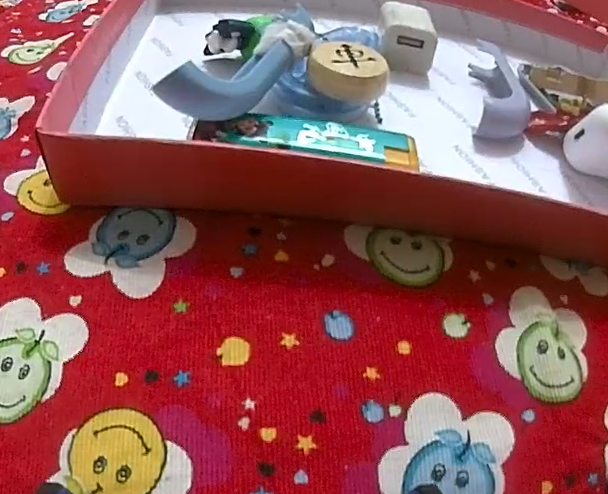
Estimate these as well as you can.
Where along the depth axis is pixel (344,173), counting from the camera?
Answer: 14.0cm
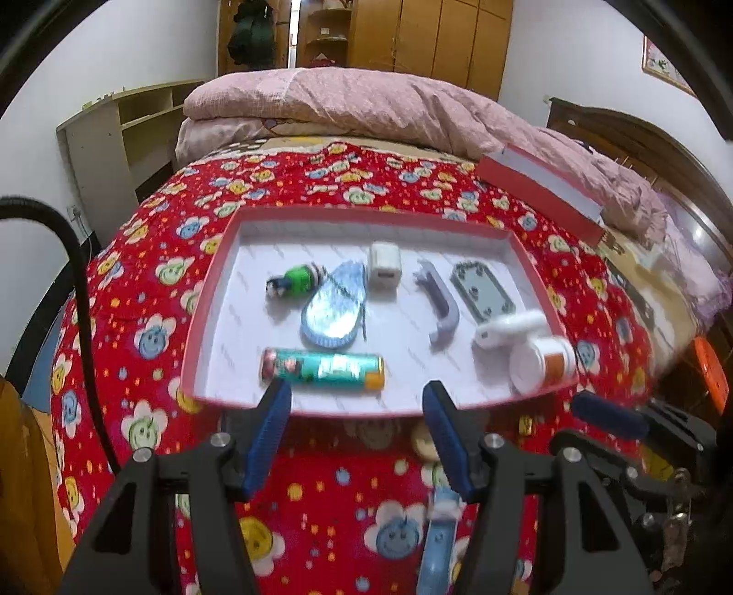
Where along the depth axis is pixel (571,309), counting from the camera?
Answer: 24.6cm
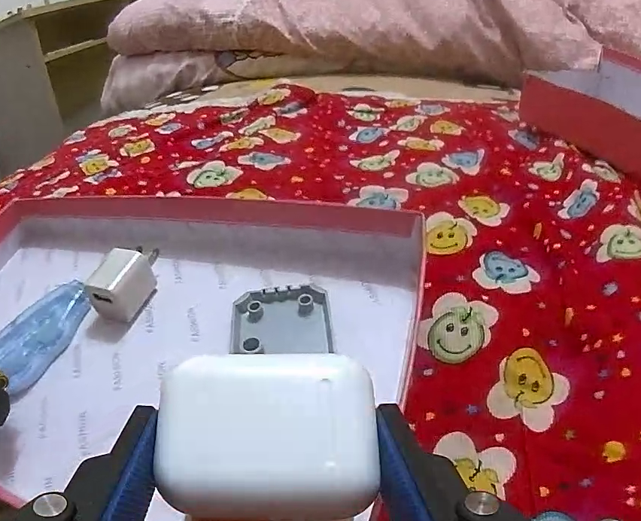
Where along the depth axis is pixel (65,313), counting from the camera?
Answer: 21.7cm
